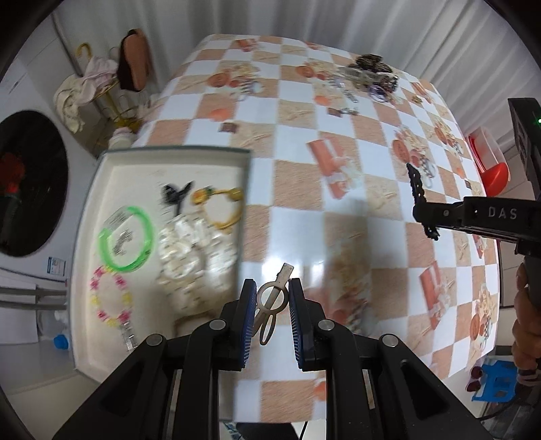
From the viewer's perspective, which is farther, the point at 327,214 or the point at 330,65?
the point at 330,65

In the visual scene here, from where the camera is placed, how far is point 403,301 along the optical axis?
226 millimetres

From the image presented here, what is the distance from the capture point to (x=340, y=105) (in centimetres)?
31.1

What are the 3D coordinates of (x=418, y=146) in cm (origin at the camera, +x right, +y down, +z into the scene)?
(28.4, -16.7, 31.1)

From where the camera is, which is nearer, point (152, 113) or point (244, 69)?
point (152, 113)

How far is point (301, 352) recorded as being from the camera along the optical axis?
0.214 ft

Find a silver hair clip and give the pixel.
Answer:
[272,298]

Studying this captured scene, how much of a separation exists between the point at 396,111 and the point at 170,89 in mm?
453

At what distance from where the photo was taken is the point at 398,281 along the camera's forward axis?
0.23m

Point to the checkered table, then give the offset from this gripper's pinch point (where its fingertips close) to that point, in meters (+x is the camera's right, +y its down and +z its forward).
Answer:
[298, 190], offset (0.031, -0.085, 0.121)

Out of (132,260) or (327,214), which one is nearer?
(132,260)

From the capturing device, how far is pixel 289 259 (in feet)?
0.74

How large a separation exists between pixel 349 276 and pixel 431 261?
0.15 m

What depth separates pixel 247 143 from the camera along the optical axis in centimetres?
26.3

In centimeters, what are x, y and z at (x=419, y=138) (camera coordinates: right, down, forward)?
(30.1, -19.0, 32.0)

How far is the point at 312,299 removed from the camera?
218 mm

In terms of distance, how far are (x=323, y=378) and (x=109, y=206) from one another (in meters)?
0.34

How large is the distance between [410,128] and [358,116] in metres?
0.14

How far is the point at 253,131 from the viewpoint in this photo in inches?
10.62
